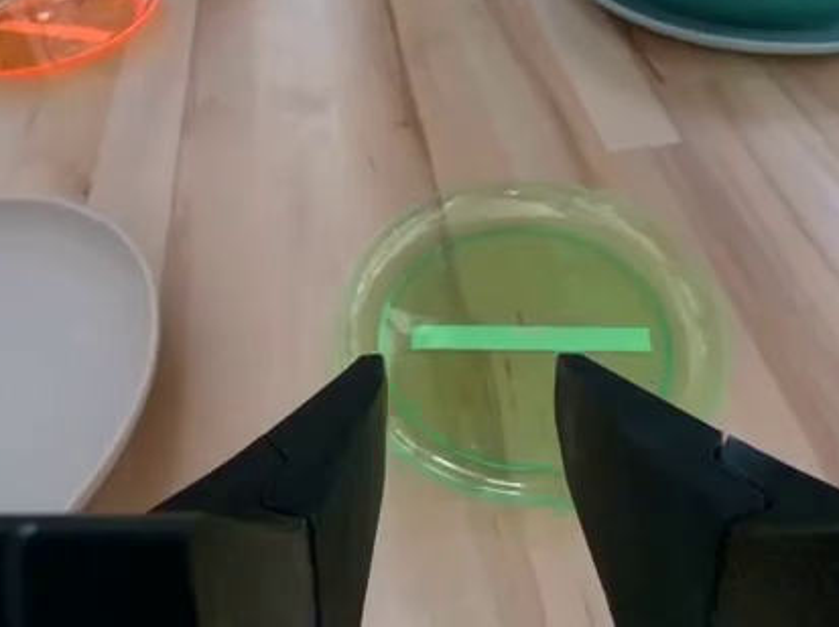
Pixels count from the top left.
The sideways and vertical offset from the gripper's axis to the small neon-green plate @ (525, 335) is 33 mm to the right and 67 mm down.
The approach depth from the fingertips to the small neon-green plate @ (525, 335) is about 150 mm.
